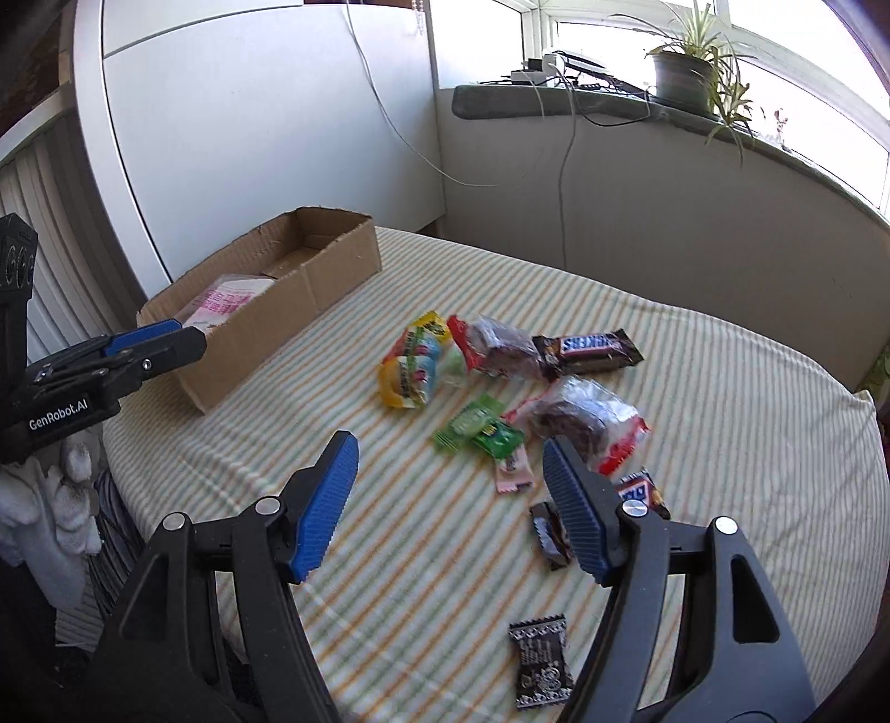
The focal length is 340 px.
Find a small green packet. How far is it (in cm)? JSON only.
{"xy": [480, 412], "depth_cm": 21.8}
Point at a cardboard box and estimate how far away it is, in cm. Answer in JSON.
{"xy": [320, 254], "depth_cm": 28.4}
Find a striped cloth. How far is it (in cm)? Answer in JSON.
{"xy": [434, 563], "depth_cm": 15.6}
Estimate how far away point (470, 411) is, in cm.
22.1
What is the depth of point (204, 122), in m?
0.272
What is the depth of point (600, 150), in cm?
49.4
